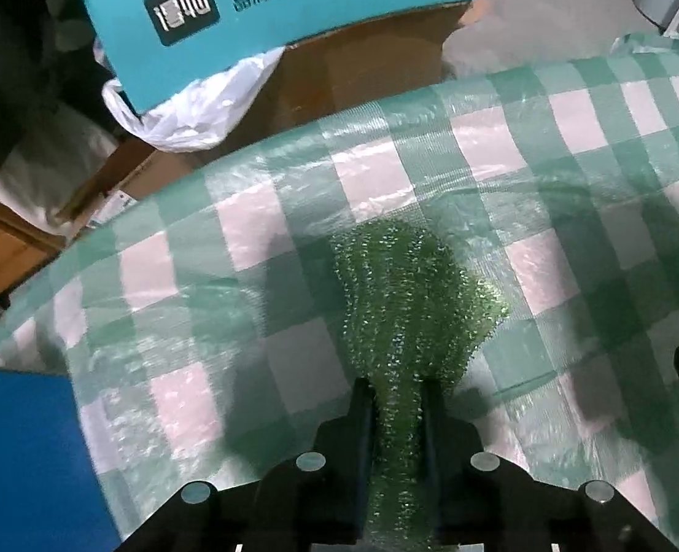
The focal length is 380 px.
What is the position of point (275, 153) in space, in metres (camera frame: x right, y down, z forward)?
(-0.032, -0.059, 0.174)

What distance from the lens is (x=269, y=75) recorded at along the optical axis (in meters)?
0.290

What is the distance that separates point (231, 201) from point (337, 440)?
0.126 meters

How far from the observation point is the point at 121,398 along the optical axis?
155 mm

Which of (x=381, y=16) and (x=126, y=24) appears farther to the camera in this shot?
(x=381, y=16)

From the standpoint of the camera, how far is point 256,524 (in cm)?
5.8

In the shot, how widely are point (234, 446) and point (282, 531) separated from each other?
0.105 m

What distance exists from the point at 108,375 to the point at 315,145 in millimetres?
152

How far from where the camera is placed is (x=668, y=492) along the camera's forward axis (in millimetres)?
117

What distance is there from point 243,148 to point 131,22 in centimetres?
18.7

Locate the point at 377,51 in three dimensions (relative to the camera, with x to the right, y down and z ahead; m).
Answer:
(0.031, -0.231, 0.336)

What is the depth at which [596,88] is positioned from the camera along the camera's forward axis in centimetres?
16.0

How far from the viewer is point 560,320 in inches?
6.02

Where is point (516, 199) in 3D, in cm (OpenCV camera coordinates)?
(8.3, -3.8, 16.4)

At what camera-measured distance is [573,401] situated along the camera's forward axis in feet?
0.470

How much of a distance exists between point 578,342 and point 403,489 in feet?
0.374

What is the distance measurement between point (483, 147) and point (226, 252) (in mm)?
132

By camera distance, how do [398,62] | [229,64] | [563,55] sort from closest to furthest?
1. [229,64]
2. [398,62]
3. [563,55]

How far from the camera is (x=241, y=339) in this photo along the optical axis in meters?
0.163

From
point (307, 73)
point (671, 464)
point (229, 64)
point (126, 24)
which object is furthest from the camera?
point (307, 73)

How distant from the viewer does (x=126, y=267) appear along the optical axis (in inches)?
6.72

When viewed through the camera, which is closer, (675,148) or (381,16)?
(675,148)

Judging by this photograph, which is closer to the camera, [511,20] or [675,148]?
[675,148]
